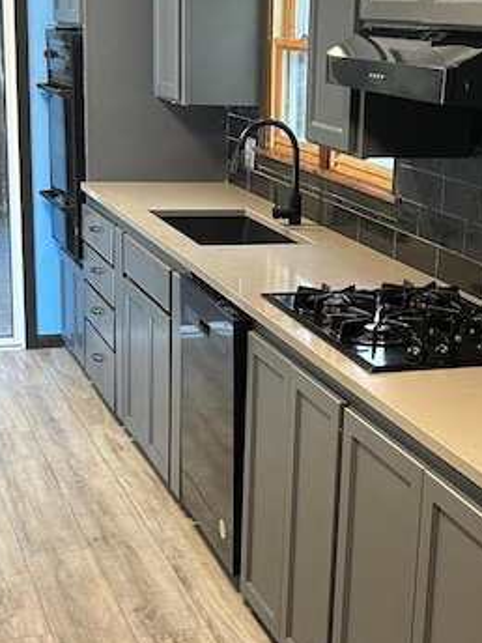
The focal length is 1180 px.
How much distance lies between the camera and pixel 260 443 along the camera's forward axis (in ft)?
10.2

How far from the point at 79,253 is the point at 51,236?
58 cm

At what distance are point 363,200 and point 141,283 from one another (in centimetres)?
88

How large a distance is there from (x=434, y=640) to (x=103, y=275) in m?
2.99

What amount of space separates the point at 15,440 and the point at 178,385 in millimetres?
1104

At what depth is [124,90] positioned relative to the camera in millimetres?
5308

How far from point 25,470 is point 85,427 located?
0.52 m

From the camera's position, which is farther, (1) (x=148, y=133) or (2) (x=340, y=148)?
(1) (x=148, y=133)

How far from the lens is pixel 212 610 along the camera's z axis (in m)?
3.38

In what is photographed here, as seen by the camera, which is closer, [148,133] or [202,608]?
[202,608]

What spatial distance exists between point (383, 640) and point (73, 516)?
5.97 feet

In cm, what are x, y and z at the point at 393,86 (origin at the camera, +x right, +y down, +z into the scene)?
(36, -55, 277)

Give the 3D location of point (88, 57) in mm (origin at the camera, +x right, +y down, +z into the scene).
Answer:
(-650, -1138, 5253)

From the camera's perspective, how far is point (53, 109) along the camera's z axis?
5.61 metres

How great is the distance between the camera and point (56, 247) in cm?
584

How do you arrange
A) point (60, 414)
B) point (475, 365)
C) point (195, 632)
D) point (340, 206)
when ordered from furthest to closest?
1. point (60, 414)
2. point (340, 206)
3. point (195, 632)
4. point (475, 365)

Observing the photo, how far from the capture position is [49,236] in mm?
5899

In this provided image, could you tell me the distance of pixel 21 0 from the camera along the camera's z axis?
579 cm

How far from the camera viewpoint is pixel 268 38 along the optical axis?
4.90 m

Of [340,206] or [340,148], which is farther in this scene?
[340,206]

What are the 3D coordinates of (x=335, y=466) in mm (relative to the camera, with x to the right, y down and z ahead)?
(210, 323, 2606)

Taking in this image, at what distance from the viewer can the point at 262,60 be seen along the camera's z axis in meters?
4.93

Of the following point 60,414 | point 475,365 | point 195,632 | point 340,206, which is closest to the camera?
point 475,365
